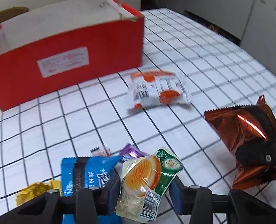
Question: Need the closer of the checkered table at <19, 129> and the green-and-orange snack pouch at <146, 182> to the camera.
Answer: green-and-orange snack pouch

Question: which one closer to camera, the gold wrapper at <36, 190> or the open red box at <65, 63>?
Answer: gold wrapper

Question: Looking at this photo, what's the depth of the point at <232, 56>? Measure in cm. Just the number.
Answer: 41.8

